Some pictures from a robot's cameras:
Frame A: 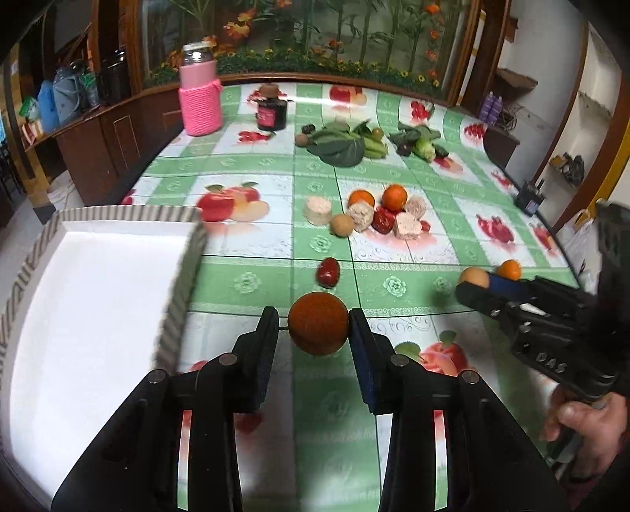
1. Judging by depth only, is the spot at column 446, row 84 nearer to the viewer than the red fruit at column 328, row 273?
No.
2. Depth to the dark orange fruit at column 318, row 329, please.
Its depth is about 0.104 meters.
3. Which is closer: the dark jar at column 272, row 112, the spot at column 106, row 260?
Going with the spot at column 106, row 260.
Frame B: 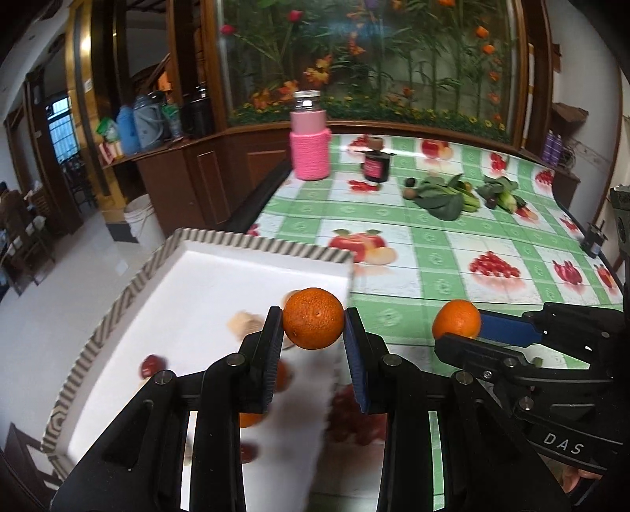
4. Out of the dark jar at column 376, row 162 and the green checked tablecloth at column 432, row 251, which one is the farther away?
Probably the dark jar.
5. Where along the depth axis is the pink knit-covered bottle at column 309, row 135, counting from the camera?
0.422 meters from the camera.
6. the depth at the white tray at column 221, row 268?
The depth is 0.277 meters.
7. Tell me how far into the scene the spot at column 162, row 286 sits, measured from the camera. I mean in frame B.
0.251 meters from the camera.
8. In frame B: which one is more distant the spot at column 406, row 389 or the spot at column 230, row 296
The more distant is the spot at column 230, row 296.
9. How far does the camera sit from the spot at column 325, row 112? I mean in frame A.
It's 0.490 meters away.
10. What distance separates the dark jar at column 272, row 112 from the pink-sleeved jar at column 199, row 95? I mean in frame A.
About 0.139 meters apart.
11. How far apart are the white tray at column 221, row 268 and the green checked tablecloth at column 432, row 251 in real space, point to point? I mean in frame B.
Straight line: 0.276 meters.
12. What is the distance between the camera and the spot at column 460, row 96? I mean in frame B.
Close to 0.976 meters.
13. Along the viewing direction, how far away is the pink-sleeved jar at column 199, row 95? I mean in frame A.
Depth: 0.319 meters.
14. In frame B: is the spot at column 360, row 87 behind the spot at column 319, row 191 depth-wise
Yes.
